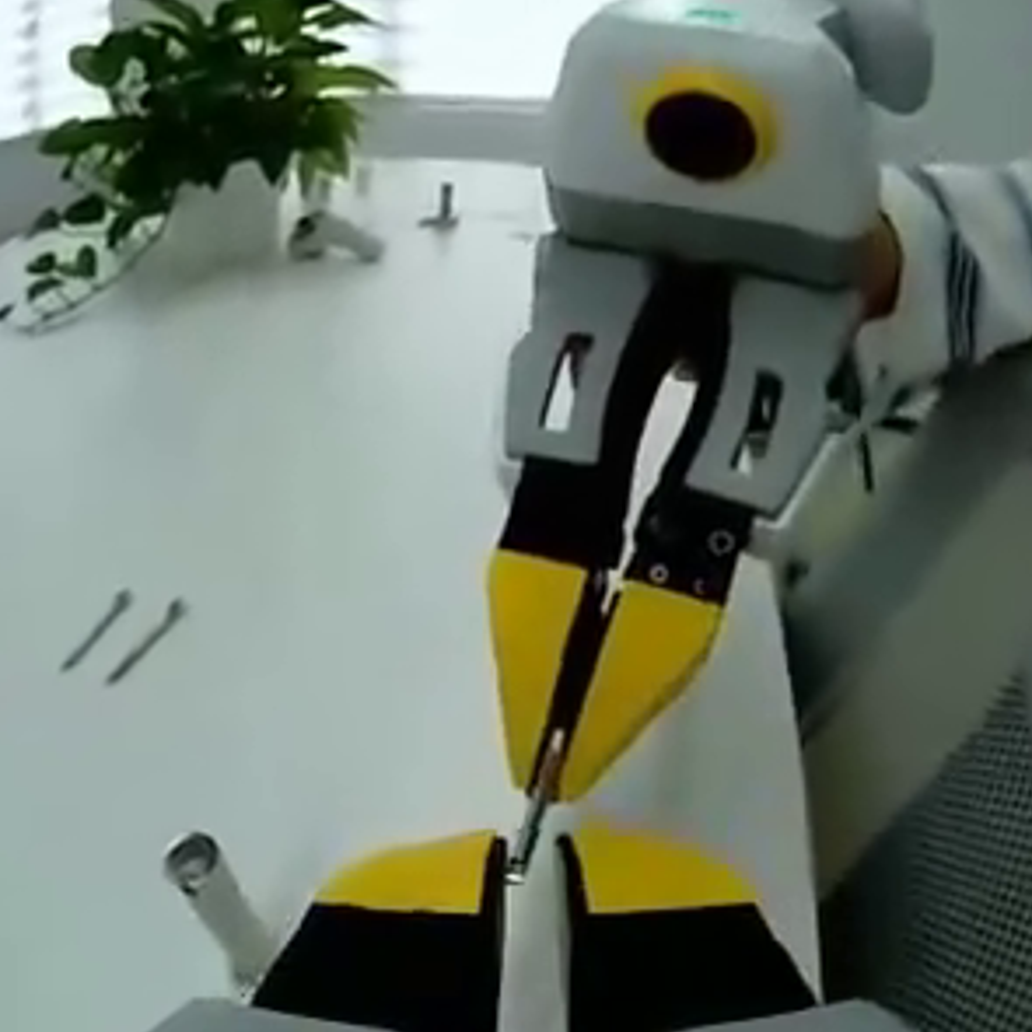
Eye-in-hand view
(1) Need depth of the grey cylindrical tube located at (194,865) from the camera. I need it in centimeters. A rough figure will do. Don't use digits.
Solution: Fourteen centimetres.
